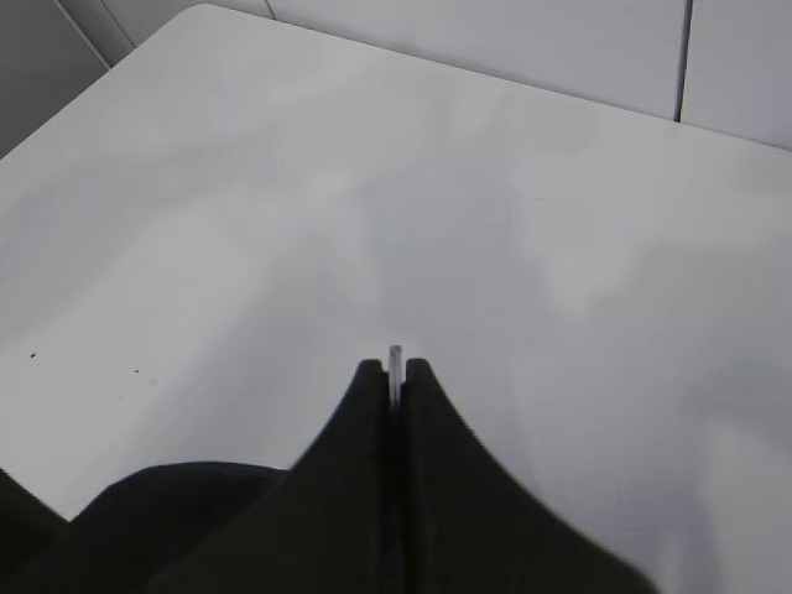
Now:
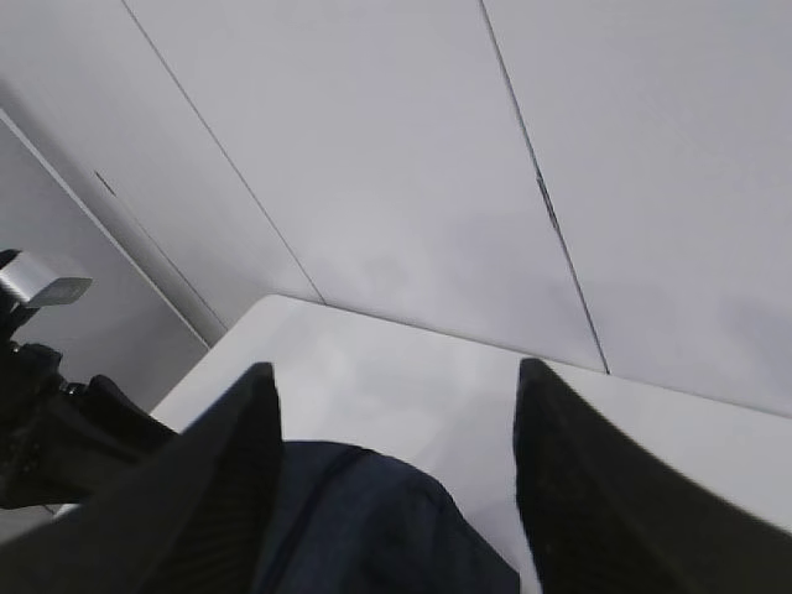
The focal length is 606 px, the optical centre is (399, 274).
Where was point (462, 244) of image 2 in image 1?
out of view
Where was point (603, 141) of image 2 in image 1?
out of view
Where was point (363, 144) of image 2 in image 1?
out of view
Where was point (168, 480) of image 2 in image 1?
on the gripper
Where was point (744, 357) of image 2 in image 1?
out of view
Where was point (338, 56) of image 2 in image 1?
out of view
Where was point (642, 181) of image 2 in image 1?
out of view
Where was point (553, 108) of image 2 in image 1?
out of view
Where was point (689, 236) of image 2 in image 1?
out of view
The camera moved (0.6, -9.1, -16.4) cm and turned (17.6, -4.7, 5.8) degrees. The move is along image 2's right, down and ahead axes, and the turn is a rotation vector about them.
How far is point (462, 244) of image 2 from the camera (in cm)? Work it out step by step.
Match in image 1: out of view, so can't triangulate
Estimated depth ≈ 52.2 cm
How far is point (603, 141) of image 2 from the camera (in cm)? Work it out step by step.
Match in image 1: out of view, so can't triangulate
Estimated depth ≈ 36.5 cm
